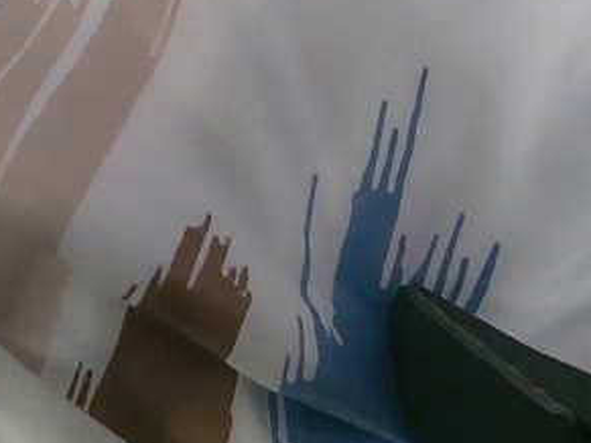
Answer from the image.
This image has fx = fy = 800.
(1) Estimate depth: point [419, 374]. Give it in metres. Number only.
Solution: 0.140
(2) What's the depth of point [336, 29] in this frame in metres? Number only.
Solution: 0.146
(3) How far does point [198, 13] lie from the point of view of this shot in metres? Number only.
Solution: 0.143
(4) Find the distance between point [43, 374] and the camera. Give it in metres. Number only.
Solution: 0.145
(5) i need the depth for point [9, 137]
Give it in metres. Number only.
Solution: 0.141
